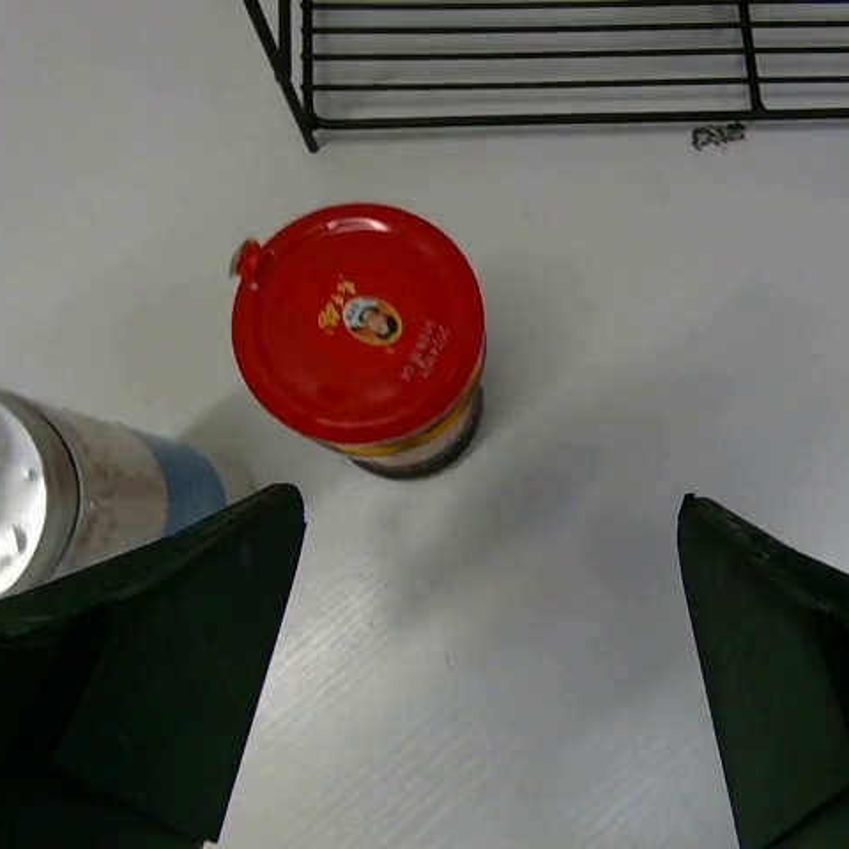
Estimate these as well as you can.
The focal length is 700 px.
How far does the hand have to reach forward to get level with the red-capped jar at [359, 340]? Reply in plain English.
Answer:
The approach-axis offset between the TCP and the red-capped jar at [359, 340] is 0.049m.
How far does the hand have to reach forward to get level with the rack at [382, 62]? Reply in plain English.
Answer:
The approach-axis offset between the TCP and the rack is 0.270m.
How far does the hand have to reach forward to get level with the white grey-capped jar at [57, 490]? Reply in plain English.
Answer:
The approach-axis offset between the TCP and the white grey-capped jar at [57, 490] is 0.008m.
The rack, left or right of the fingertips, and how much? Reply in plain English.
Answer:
Measured sideways from the fingers, the position of the rack is 0.061m left.
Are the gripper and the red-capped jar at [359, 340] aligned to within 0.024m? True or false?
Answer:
false
